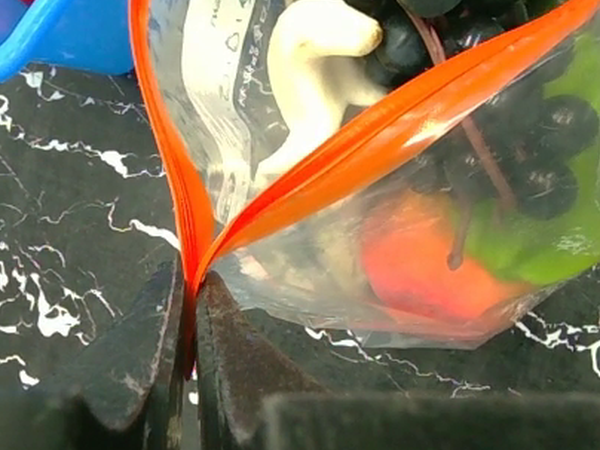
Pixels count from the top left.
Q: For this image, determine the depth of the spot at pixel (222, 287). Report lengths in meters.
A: About 0.128 meters.
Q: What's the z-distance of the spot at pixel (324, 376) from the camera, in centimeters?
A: About 37.2 centimeters.
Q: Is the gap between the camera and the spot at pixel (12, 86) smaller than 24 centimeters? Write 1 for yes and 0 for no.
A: 0
